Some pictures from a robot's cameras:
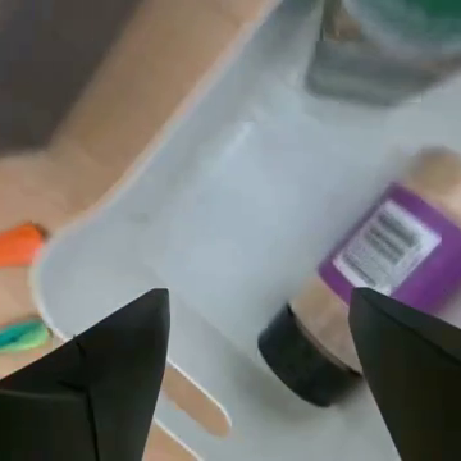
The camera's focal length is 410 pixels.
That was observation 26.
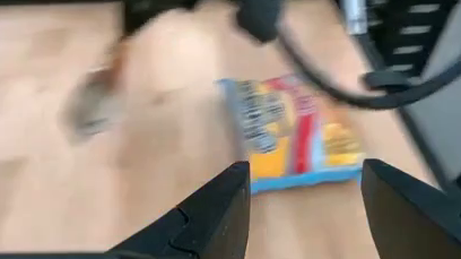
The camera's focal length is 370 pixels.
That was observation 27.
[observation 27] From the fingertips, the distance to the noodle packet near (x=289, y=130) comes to 0.21 meters.
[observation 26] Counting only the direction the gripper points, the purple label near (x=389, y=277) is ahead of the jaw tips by 0.04 meters.
